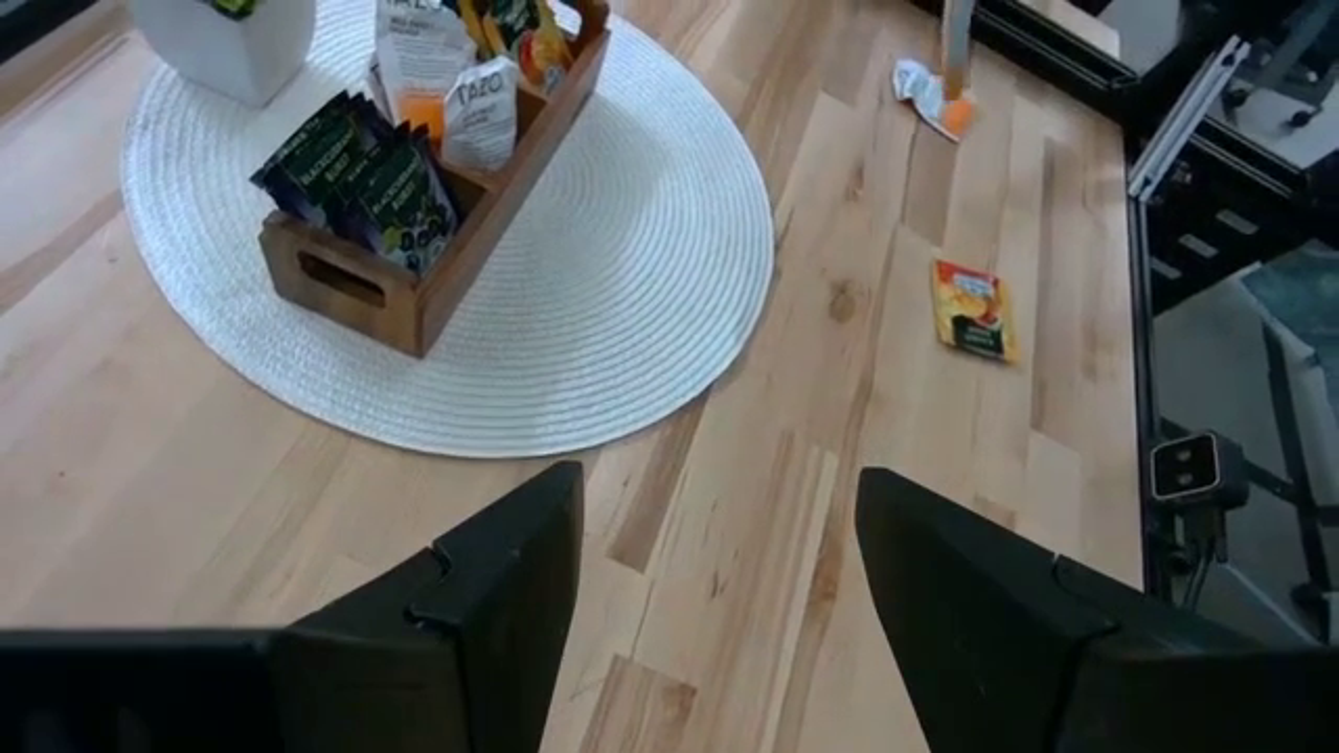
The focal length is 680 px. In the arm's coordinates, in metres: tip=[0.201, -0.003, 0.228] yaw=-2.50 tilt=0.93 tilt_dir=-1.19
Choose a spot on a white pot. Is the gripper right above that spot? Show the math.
White pot: at (239, 55)
Where the gripper would land: (527, 683)
Error right in the picture ≈ -0.185 m
Error up in the picture ≈ 0.278 m
Picture right, in the arm's axes = (cos(yaw), sin(yaw)) = (cos(-2.50), sin(-2.50)) = (-0.801, -0.598)
Picture up, in the arm's axes = (-sin(yaw), cos(yaw)) = (0.598, -0.801)
Move = error right × picture right + error up × picture up = -0.185 × (-0.801, -0.598) + 0.278 × (0.598, -0.801) = (0.314, -0.112) m
Target = tip + move = (0.201, -0.003) + (0.314, -0.112) = (0.515, -0.115) m
Distance to move = √(0.314² + (-0.112)²) = 0.333 m
Lined up (within 0.02 m)? 0.333 ≥ 0.02, so no
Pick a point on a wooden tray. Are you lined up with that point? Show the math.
Wooden tray: at (331, 279)
Where the gripper would land: (527, 683)
Error right in the picture ≈ -0.117 m
Error up in the picture ≈ 0.165 m
Picture right, in the arm's axes = (cos(yaw), sin(yaw)) = (cos(-2.50), sin(-2.50)) = (-0.801, -0.598)
Picture up, in the arm's axes = (-sin(yaw), cos(yaw)) = (0.598, -0.801)
Move = error right × picture right + error up × picture up = -0.117 × (-0.801, -0.598) + 0.165 × (0.598, -0.801) = (0.192, -0.062) m
Target = tip + move = (0.201, -0.003) + (0.192, -0.062) = (0.393, -0.065) m
Distance to move = √(0.192² + (-0.062)²) = 0.202 m
Lined up (within 0.02 m)? 0.202 ≥ 0.02, so no
